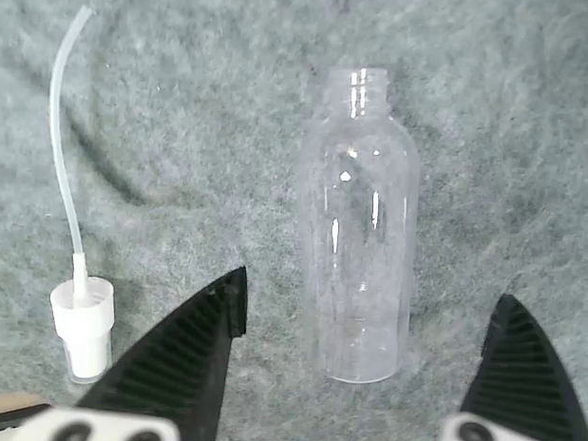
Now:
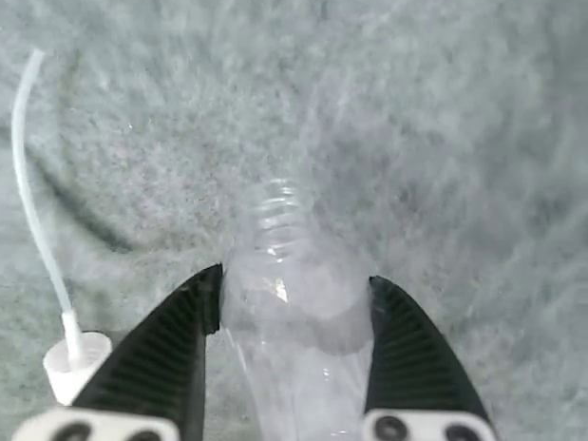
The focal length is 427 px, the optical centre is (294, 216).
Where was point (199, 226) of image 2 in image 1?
[209, 188]
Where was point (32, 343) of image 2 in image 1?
[37, 282]
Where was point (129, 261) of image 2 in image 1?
[141, 214]
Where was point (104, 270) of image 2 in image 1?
[116, 220]
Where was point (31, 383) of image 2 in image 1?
[30, 320]
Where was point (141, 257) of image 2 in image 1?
[152, 210]
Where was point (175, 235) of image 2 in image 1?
[186, 194]
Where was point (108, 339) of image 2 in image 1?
[111, 285]
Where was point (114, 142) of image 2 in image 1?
[141, 101]
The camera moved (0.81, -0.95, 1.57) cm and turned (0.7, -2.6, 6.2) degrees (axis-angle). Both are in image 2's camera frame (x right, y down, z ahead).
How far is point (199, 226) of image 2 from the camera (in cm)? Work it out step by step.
Match in image 1: (209, 188)
Lens distortion: small
Without the rotation = (209, 188) rotated by (-0.7, 2.6, -6.2) degrees = (227, 202)
Disparity in x = 227 - 199 = 28 px
Pixels from centre = 227 - 294 = -67 px
Depth = (focal length · move right - pixels from centre · move ahead) / disparity = (427 · 0.81 - (-67) · 1.57) / 28 = (345.87 - (-105.19)) / 28 = 451.06 / 28 = 16.1 cm
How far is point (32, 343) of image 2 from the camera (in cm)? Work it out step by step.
Match in image 1: (37, 282)
Lens distortion: small
Without the rotation = (37, 282) rotated by (-0.7, 2.6, -6.2) degrees = (71, 311)
Disparity in x = 71 - 32 = 39 px
Pixels from centre = 71 - 294 = -223 px
Depth = (focal length · move right - pixels from centre · move ahead) / disparity = (427 · 0.81 - (-223) · 1.57) / 39 = (345.87 - (-350.11)) / 39 = 695.98 / 39 = 17.8 cm
